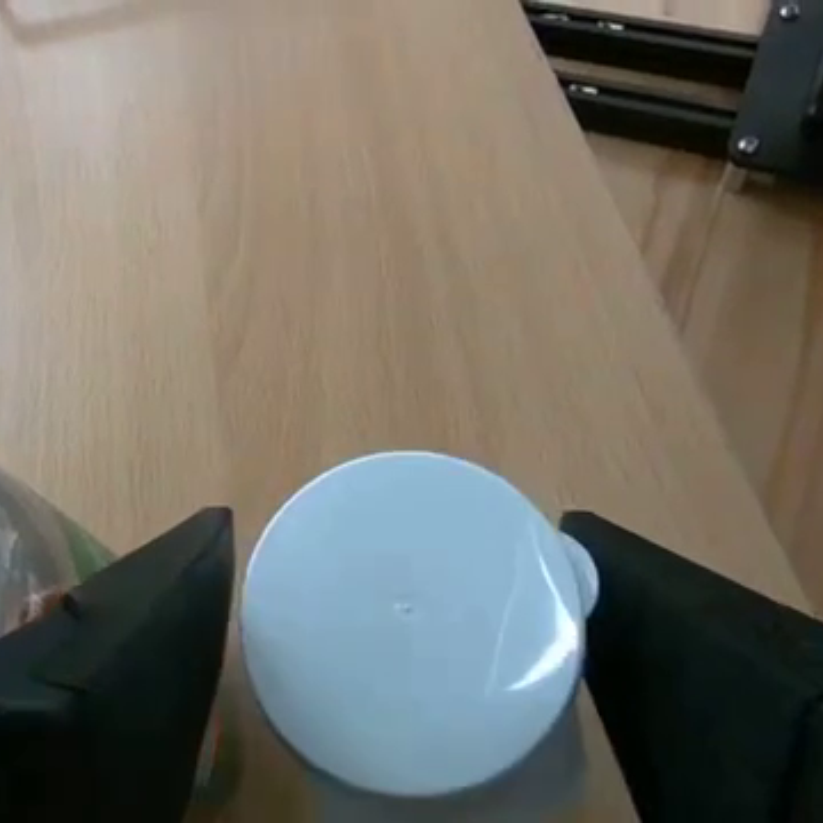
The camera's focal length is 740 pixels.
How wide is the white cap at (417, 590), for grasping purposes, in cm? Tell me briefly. Side to side, the width of the white cap at (417, 590) is about 3.6 cm.
